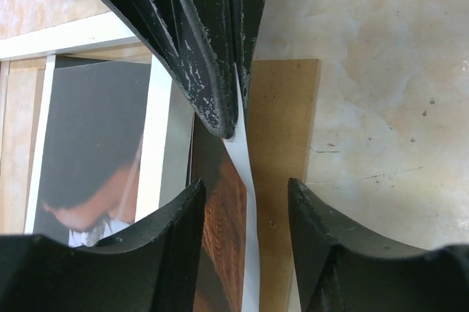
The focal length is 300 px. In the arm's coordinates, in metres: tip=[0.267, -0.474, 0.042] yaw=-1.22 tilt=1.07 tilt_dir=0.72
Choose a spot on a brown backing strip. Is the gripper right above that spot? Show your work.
Brown backing strip: at (283, 79)
Where the gripper would land: (267, 185)
Gap right in the image: about 0.012 m
Gap up in the image: about 0.058 m
Image right, in the arm's axes = (cos(yaw), sin(yaw)) = (cos(-1.22), sin(-1.22)) = (0.344, -0.939)
Image up, in the arm's axes = (-sin(yaw), cos(yaw)) = (0.939, 0.344)
Move = gap right * image right + gap up * image up = 0.012 * (0.344, -0.939) + 0.058 * (0.939, 0.344) = (0.059, 0.009) m
Goal = tip + move = (0.267, -0.474) + (0.059, 0.009) = (0.326, -0.465) m
Distance to move = sqrt(0.059^2 + 0.009^2) = 0.060 m
Lined up (within 0.02 m)? 0.060 >= 0.02, so no
